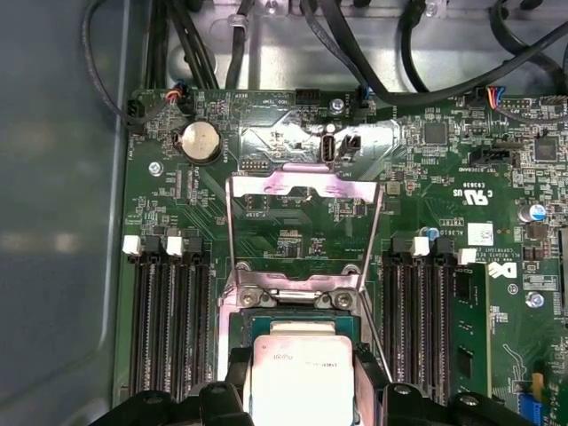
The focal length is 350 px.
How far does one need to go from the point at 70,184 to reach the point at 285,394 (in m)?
0.12

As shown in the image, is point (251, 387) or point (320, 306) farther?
point (320, 306)

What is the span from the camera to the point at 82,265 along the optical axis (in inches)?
6.04

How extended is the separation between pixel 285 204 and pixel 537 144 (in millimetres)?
137

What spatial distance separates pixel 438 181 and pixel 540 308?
0.08m

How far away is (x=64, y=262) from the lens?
141mm

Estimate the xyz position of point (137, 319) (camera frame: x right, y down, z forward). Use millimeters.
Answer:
(-72, 52, 175)

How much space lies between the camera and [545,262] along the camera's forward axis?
0.587 ft

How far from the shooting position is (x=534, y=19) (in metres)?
0.21

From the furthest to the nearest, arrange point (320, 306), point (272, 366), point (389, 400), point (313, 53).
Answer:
point (313, 53)
point (320, 306)
point (272, 366)
point (389, 400)

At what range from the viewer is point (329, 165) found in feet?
0.59

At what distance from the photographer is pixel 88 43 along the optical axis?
148 millimetres

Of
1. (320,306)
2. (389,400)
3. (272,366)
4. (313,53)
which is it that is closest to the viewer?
(389,400)

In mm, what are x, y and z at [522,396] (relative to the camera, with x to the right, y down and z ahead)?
(118, 88, 171)

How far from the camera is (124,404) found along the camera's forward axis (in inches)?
3.86

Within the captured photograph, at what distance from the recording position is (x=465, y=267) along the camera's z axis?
0.16m

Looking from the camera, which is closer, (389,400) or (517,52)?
(389,400)

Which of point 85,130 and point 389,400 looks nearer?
point 389,400

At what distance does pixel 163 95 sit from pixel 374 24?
12.9 cm

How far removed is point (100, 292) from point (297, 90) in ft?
0.46

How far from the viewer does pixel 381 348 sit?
6.80 inches

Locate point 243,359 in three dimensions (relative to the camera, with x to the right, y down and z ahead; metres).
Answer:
(-0.015, 0.055, 0.134)

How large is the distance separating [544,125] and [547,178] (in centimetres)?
2.9
